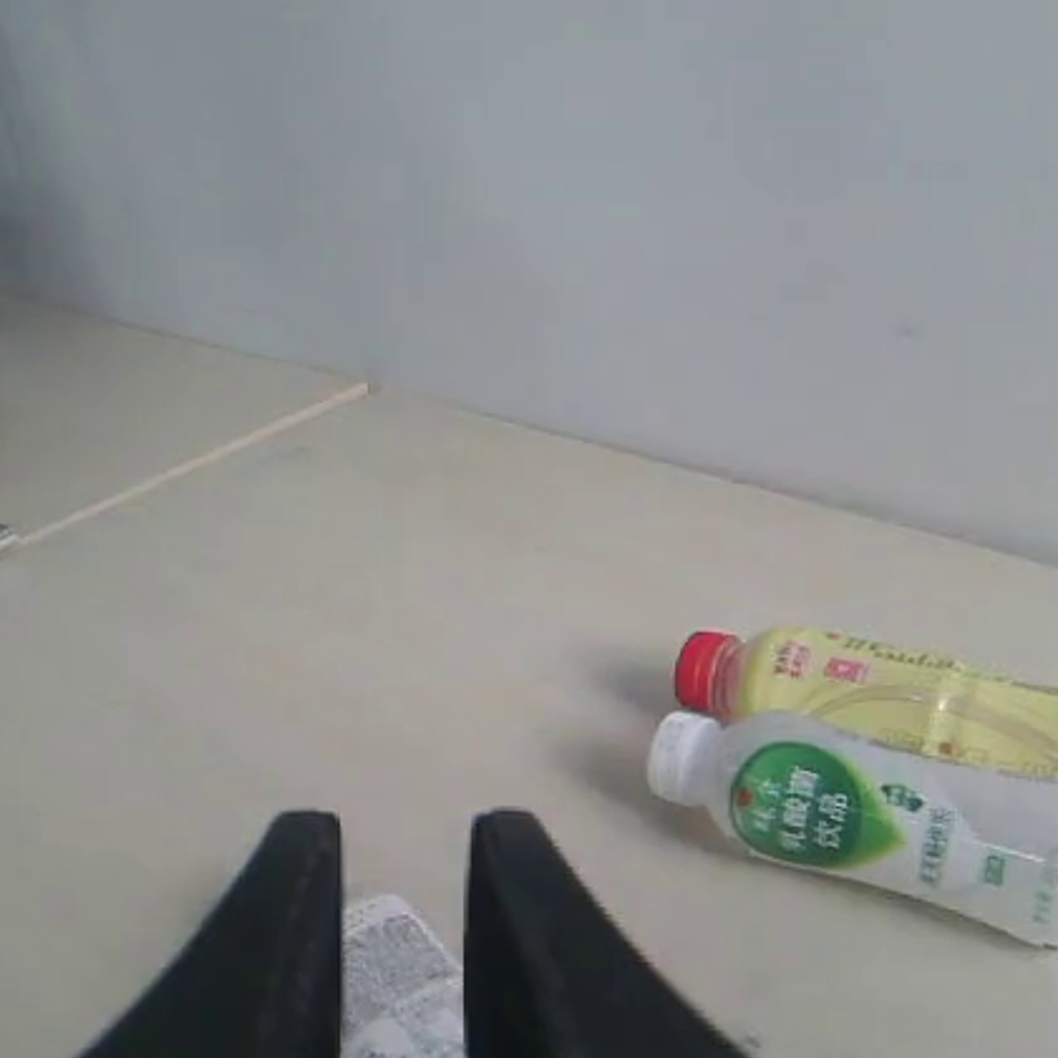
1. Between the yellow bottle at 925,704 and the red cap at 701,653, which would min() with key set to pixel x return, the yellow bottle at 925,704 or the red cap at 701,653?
The red cap
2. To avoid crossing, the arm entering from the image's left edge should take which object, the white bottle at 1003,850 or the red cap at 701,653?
The red cap
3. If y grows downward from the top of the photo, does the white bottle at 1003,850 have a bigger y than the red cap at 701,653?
Yes
